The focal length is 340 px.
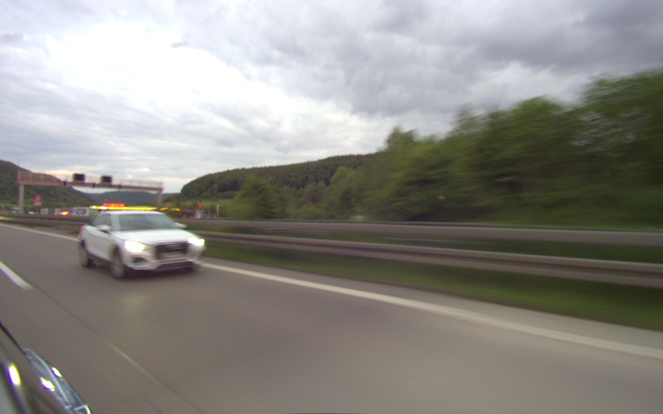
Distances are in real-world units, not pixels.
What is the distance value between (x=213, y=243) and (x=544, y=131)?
3128cm

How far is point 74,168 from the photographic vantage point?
2075 inches

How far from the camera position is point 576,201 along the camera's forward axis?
28.1 meters

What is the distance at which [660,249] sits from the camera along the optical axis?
4.97 m

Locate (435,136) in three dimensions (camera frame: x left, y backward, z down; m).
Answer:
(-14.05, -44.42, -8.71)

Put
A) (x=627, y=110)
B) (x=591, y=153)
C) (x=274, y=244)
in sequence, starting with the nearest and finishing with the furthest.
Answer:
(x=274, y=244) → (x=627, y=110) → (x=591, y=153)

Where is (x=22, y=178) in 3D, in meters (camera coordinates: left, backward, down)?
(43.39, -49.18, -3.75)

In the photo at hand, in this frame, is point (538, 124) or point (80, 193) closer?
point (538, 124)

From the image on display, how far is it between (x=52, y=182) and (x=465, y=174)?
5712 centimetres

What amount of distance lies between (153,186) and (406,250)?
64.1 meters

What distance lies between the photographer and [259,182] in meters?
65.5

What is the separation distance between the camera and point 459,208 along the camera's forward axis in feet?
117

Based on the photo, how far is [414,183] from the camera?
44.1 meters

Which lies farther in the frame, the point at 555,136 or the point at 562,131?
the point at 562,131

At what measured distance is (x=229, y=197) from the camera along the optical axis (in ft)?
52.6

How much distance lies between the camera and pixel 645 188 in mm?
27187

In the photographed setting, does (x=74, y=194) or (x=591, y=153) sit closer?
(x=591, y=153)

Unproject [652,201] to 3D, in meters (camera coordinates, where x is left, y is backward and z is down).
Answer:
(-23.44, -24.75, -0.29)

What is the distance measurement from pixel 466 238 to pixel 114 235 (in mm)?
10275

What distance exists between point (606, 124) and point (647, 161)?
269 inches

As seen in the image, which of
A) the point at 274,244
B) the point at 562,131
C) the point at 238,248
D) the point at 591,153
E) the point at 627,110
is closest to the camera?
the point at 274,244

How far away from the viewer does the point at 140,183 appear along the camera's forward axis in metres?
60.1

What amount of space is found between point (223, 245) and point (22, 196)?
52.9 m
